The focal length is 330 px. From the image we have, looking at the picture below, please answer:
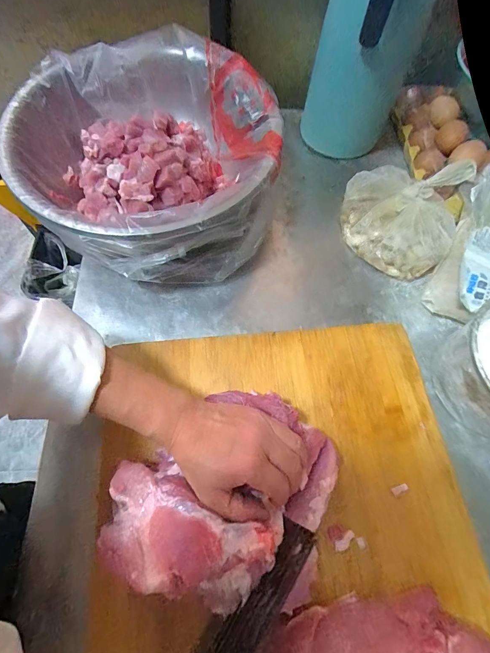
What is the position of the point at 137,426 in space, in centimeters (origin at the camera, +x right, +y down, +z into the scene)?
(-9.1, 8.4, 27.9)

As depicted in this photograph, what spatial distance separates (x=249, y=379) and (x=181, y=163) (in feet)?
0.968

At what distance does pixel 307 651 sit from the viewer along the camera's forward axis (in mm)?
270

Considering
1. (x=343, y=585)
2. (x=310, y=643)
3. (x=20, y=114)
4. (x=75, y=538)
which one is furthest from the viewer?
(x=20, y=114)

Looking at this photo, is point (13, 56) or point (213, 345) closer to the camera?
point (213, 345)

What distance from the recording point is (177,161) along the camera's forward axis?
1.380ft

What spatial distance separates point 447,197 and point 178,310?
1.416 ft

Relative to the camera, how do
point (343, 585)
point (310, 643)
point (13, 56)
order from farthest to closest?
point (13, 56)
point (343, 585)
point (310, 643)

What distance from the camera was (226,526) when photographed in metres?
0.265

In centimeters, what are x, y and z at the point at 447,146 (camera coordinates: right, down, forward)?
(30.7, -27.3, 49.8)

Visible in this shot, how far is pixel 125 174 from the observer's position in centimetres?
40.5

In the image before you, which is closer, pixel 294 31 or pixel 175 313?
pixel 175 313

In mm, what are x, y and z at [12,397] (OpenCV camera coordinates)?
(-176, 53, 246)

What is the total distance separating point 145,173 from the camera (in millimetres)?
397

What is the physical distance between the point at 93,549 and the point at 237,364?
25.1cm

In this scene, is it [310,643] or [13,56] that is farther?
[13,56]

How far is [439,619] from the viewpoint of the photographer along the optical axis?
0.289 metres

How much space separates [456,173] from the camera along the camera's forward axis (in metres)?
0.453

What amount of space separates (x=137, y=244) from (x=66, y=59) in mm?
296

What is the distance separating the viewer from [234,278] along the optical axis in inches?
18.03

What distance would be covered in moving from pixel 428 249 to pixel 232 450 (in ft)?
1.237

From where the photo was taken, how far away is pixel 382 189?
18.70 inches

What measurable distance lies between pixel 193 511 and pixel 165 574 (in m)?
0.044
